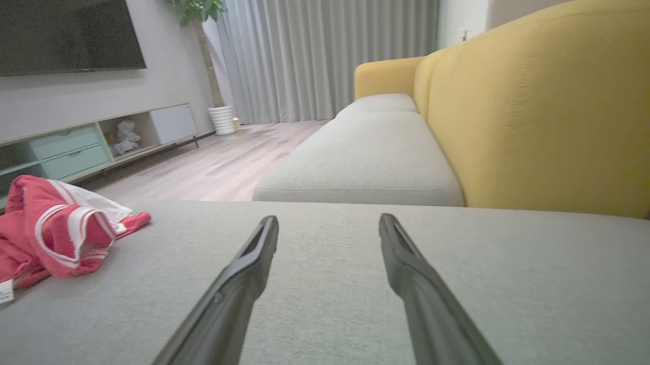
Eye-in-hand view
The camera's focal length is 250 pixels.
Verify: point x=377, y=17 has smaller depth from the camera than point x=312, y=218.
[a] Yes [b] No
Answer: b
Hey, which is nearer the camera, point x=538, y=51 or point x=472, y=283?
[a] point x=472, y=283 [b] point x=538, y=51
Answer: a
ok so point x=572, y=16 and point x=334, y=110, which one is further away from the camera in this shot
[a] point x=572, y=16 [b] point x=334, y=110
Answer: b
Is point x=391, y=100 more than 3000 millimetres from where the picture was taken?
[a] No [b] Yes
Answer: a
